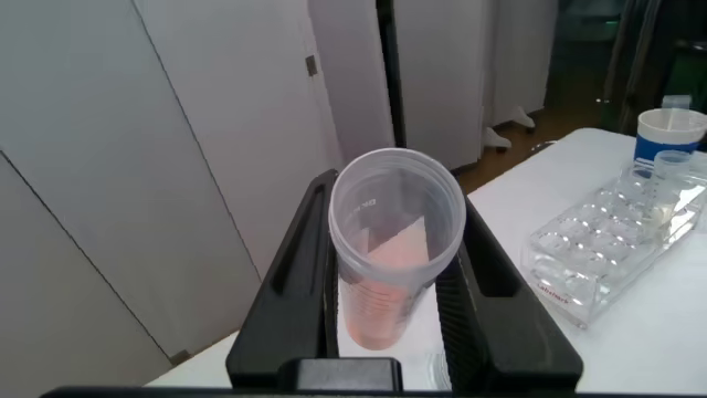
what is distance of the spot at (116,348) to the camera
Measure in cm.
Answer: Its depth is about 109.4 centimetres.
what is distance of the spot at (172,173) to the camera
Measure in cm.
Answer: Its depth is about 100.7 centimetres.
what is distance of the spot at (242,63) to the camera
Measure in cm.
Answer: Its depth is about 86.5 centimetres.
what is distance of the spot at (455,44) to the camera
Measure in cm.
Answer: Its depth is about 151.9 centimetres.
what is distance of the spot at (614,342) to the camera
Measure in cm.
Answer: Its depth is about 35.1 centimetres.
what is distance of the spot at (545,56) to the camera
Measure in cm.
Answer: Its depth is about 202.3 centimetres.
